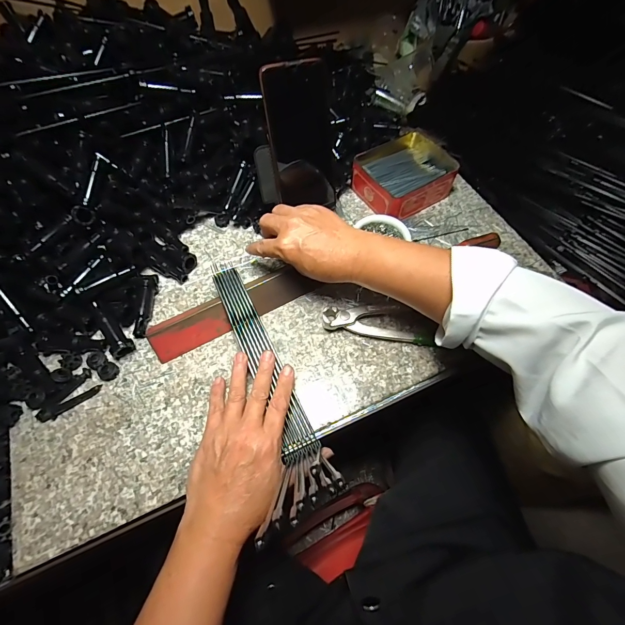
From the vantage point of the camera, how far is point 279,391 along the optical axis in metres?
0.33

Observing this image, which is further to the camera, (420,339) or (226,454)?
(420,339)

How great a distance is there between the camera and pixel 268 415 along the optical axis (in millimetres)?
317

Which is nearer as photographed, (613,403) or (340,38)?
(613,403)

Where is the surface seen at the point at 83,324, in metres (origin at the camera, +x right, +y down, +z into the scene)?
(-0.256, 0.014, 0.379)

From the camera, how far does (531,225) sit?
47.5 cm

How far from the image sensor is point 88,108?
413mm

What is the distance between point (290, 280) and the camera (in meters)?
0.41

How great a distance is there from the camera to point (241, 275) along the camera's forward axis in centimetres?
43.2

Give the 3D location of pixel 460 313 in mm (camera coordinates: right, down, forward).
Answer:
(123, 1, 281)

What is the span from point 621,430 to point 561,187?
0.40 meters

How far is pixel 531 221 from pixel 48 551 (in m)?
0.66

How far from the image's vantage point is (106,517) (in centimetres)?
30.3

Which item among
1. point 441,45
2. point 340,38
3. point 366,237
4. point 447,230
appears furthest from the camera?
point 340,38

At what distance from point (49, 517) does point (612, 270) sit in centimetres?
67.4

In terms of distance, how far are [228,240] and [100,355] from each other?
208 millimetres

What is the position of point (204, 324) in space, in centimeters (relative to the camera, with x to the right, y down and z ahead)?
(-12.1, 1.3, 37.9)

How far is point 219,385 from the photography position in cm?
35.2

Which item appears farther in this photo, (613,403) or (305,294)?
(305,294)

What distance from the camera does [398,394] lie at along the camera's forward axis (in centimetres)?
36.2

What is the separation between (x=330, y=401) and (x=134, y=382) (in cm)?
21.1

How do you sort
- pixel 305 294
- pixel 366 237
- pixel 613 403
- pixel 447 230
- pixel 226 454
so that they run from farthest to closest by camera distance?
pixel 447 230 → pixel 305 294 → pixel 366 237 → pixel 226 454 → pixel 613 403

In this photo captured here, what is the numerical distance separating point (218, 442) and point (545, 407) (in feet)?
0.89
